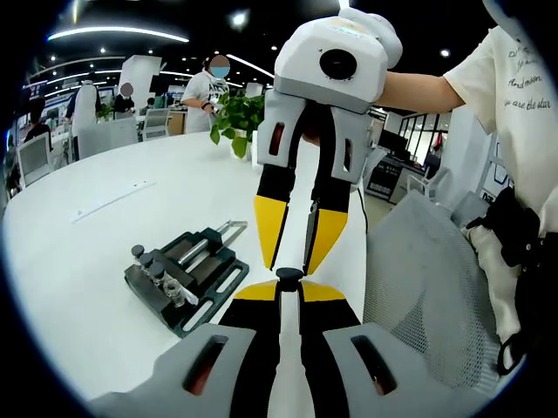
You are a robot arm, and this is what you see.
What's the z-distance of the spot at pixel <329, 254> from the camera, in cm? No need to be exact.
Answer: Roughly 33 centimetres
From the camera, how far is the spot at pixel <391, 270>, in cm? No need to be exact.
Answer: Roughly 27 centimetres
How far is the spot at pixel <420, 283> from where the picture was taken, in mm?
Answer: Roughly 199 millimetres
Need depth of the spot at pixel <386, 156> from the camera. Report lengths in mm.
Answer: Roughly 2532 millimetres
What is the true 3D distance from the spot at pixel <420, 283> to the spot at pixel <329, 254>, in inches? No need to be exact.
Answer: Roughly 7 inches
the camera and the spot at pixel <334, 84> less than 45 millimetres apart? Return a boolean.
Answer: False
